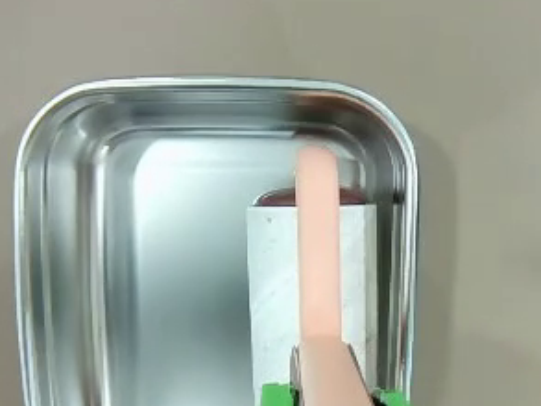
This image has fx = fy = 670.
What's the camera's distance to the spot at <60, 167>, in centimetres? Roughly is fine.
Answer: 23
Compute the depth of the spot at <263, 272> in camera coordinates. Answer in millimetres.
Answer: 219
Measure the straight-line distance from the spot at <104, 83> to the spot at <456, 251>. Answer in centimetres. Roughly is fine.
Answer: 15
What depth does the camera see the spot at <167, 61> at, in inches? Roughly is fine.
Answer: 10
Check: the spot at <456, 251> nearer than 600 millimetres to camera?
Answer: yes
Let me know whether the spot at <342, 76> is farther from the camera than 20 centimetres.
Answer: yes
